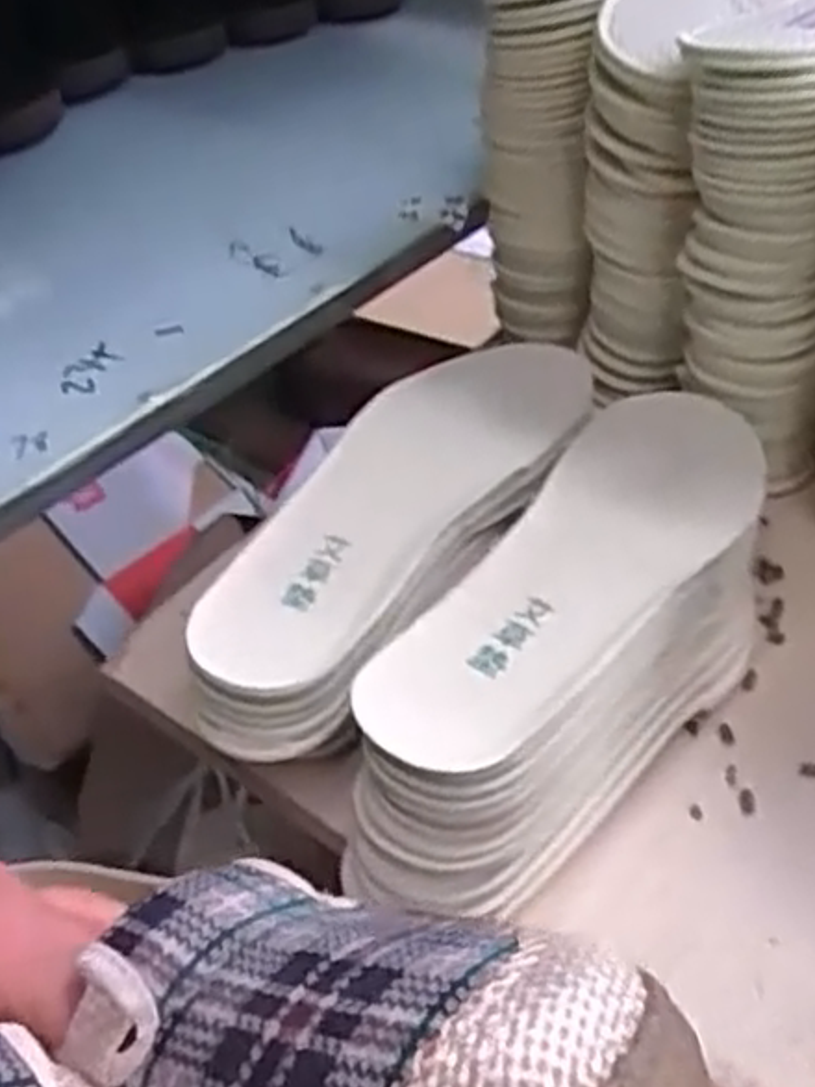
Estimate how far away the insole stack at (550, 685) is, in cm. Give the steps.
Endpoints: (760, 445), (348, 895)
Actual size ≈ 24.2 cm
Apparent size = √((760 − 348)² + (895 − 445)²) = 610 px
Focal length ≈ 1230 px
Depth = focal length × actual size / apparent size = 1230 × 24.2 / 610 = 48.8 cm
